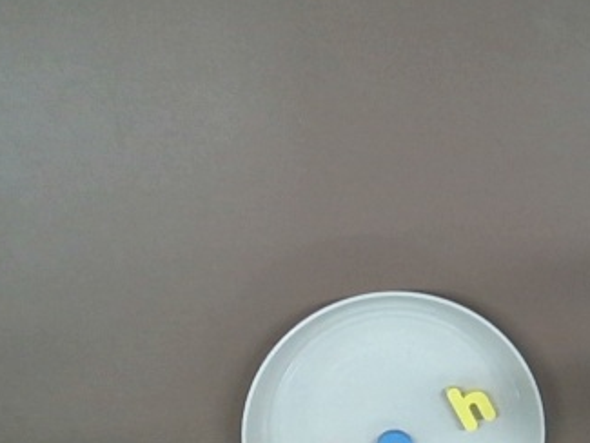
Operator: Range to the spot at pixel <425, 2> (cm)?
Robot: 44.6 centimetres
Operator: Find the round cream-beige plate and give the pixel. It may not be in the frame, in which case answer 'N/A'.
Robot: <396, 433>
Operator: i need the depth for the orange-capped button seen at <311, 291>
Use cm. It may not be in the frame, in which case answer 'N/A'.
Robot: N/A
Operator: Is the spot at pixel <393, 304> more than 76 centimetres from where the picture was taken? True or false?
Robot: False
